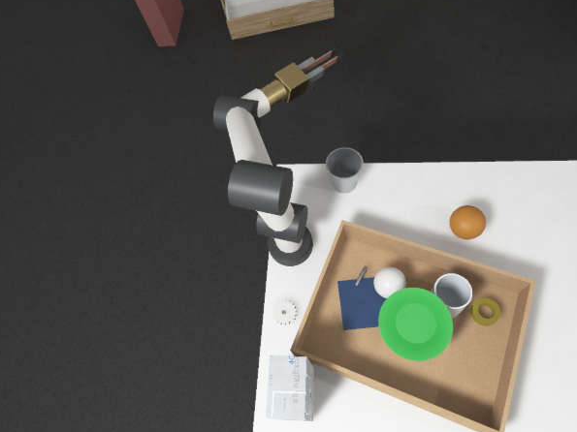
Q1. What is the distance between the camera and the plate @ (415, 324)? Answer in centimetres. Answer in a sentence.
A1. The estimated depth of the plate @ (415, 324) from the camera is 87 centimeters.

Q2. Give me the range from the camera to the gear @ (287, 316). Answer in centimetres. Answer in a sentence.
A2. Along the camera's viewing axis, the gear @ (287, 316) is 96 centimeters out.

Q3. From the camera's point of view, is the ball @ (389, 281) more than 200 centimeters away?
A3. no

Q4. Depth reading at the mug @ (453, 293)? Answer in centimetres. Answer in a sentence.
A4. The z-distance from the camera to the mug @ (453, 293) is 94 centimeters.

Q5. Which object has the greater depth, the point at (460, 368) or the point at (187, 170)? Answer in a sentence.
A5. Between the point at (460, 368) and the point at (187, 170), the more distant from the lens is the point at (187, 170).

Q6. Could you estimate how far the point at (315, 98) is from the camera? Answer in centimetres. Answer in a sentence.
A6. Relative to the camera, the point at (315, 98) sits at a depth of 218 centimeters.

